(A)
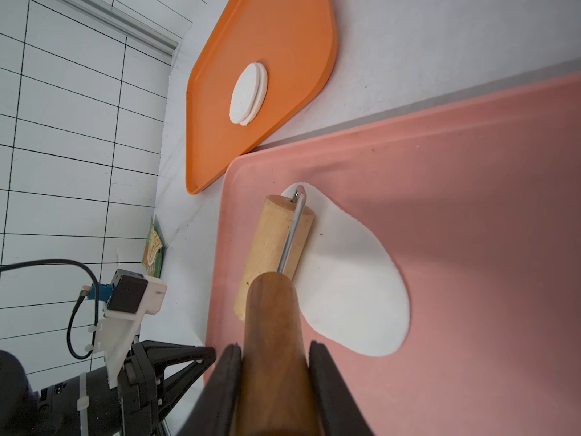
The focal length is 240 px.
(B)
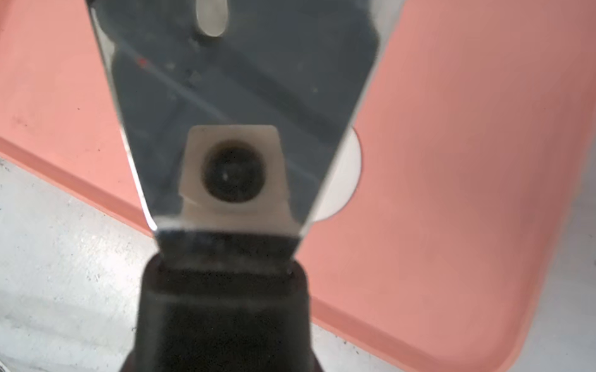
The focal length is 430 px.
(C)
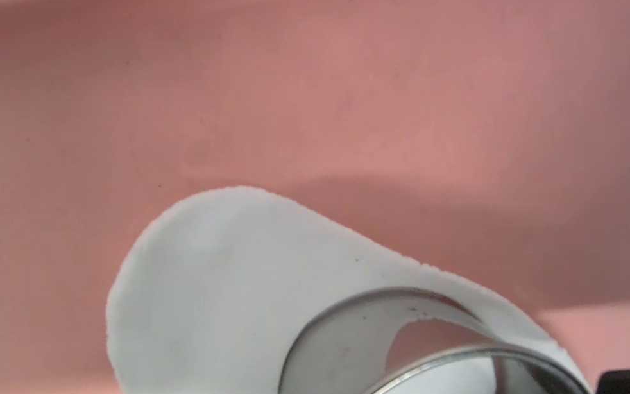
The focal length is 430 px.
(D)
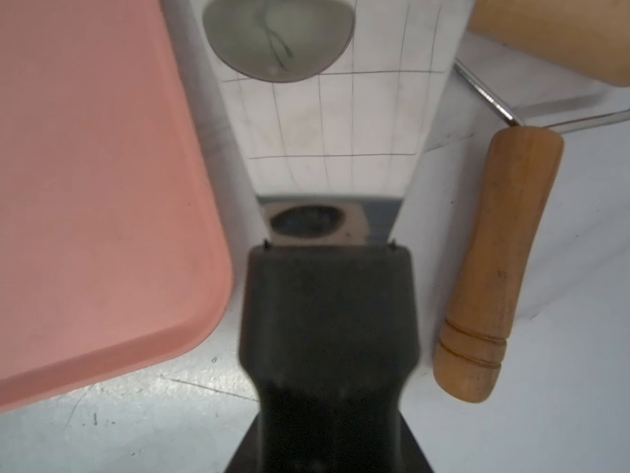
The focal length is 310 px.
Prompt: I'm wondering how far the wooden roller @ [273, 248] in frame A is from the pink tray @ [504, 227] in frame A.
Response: 4.8 inches

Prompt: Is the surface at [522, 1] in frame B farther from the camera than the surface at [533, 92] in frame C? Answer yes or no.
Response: yes

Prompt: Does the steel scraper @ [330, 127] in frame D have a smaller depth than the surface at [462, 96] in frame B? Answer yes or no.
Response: yes

